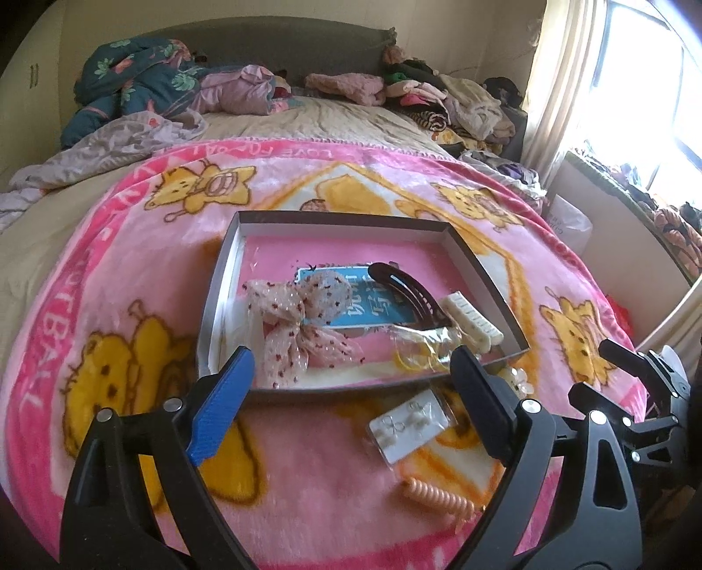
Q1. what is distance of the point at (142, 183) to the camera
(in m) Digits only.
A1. 0.379

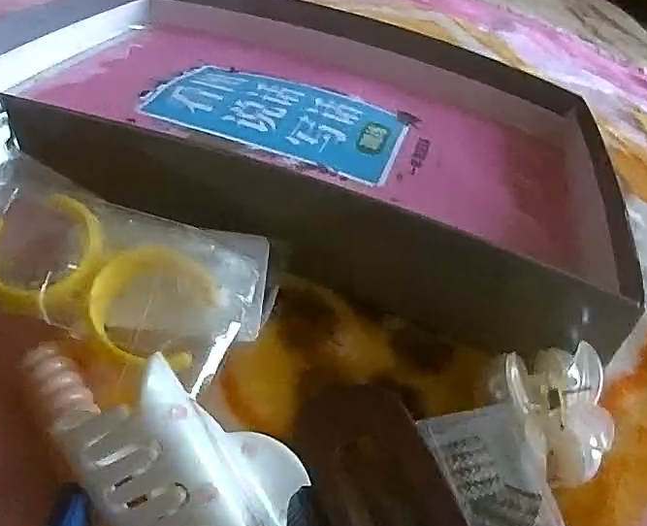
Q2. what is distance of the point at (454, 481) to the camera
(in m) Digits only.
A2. 0.138

